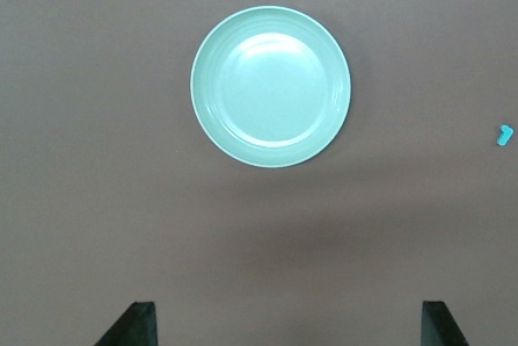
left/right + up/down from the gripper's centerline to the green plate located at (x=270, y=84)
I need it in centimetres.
5 centimeters to the left, 10 centimeters up

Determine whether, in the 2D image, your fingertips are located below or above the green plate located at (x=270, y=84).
below

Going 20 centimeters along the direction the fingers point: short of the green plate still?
yes

